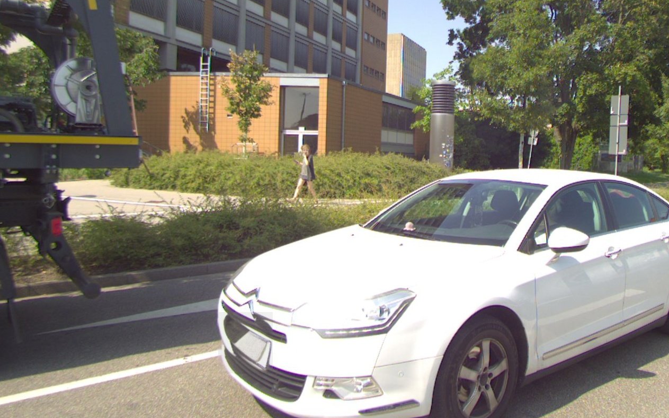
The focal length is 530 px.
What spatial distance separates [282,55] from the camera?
142 ft

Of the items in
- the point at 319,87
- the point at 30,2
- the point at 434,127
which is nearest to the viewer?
the point at 30,2

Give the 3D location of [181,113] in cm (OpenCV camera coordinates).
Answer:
(-779, -479, 2786)

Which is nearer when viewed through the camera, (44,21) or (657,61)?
(44,21)

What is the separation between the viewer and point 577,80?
30966mm

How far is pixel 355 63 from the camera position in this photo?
183ft

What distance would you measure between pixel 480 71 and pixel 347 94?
1441cm

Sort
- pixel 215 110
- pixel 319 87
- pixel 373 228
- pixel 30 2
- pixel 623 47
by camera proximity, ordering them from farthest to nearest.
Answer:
pixel 623 47, pixel 215 110, pixel 319 87, pixel 30 2, pixel 373 228

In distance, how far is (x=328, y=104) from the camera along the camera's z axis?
993 inches

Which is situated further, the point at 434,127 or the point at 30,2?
the point at 434,127

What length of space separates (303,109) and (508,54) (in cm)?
1668

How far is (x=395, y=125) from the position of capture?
1290 inches

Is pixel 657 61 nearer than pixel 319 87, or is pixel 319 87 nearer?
pixel 319 87

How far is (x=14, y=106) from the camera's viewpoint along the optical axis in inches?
228

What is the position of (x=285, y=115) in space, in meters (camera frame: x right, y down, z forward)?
(-2.45, -4.55, 26.58)

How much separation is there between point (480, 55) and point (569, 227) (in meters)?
9.73

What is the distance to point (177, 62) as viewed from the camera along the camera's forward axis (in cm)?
3715

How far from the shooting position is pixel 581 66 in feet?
95.0

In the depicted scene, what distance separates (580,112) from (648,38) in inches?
337

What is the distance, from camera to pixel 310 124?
29191 millimetres

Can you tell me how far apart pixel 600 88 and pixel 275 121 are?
58.2ft

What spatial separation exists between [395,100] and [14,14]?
2762 cm

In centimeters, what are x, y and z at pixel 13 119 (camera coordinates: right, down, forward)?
(-330, -91, 579)
